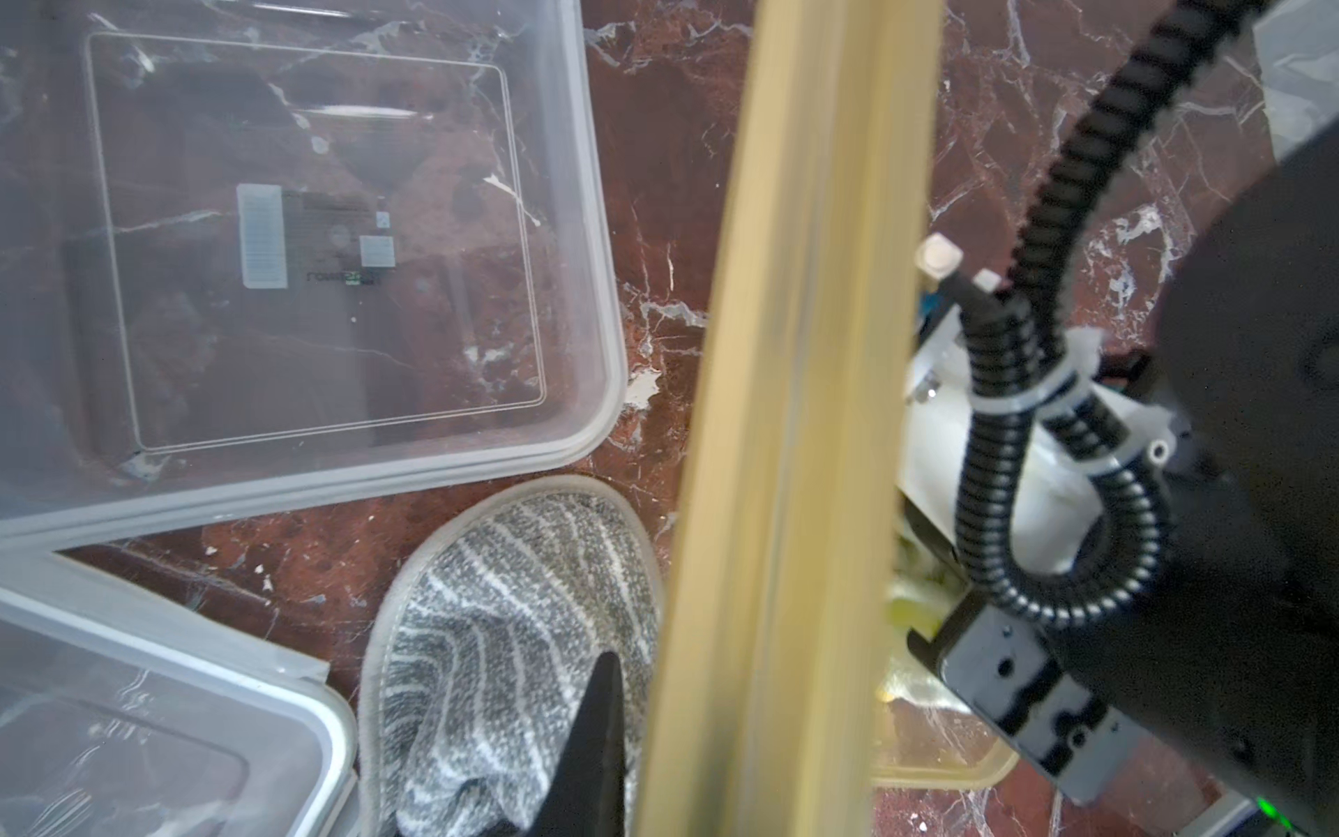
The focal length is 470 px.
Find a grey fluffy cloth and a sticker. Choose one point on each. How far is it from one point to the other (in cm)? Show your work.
Grey fluffy cloth: pixel (527, 588), depth ≈ 16.2 cm
Sticker: pixel (258, 199), depth ≈ 16.8 cm
Gap across the image ≈ 16.2 cm
Depth gap = 16.8 - 16.2 = 0.6 cm
Total distance = √(gap across the image² + depth gap²) = √(16.2² + 0.6²) = 16.2 cm
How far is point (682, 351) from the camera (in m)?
0.216
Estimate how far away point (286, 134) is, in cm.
17.2
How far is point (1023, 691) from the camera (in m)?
0.120
